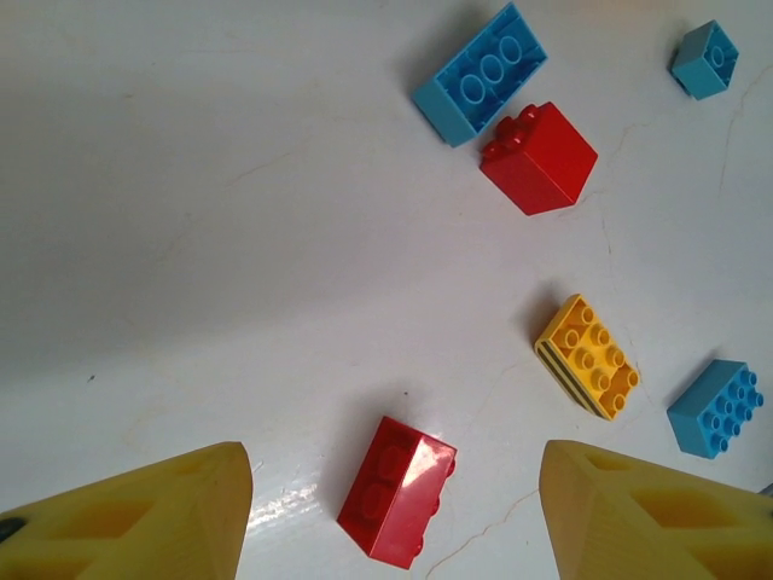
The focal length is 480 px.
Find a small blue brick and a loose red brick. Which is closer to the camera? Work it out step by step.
Small blue brick: at (705, 58), depth: about 29.7 cm
Loose red brick: at (396, 489), depth: about 17.5 cm
Depths: 17.5 < 29.7
Answer: loose red brick
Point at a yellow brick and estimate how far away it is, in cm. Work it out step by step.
Location: (587, 357)
Edges: (560, 382), (613, 340)
Size in the image = sqrt((613 - 560)^2 + (382 - 340)^2) = 68 px
True size: about 3.5 cm
Distance from the camera = focal length * true size / size in the image = 480 * 3.5 / 68 = 24.7 cm
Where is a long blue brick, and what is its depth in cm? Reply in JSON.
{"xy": [480, 73], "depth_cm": 21.1}
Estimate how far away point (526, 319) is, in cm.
24.6
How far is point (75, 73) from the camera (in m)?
0.159
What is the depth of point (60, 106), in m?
0.157
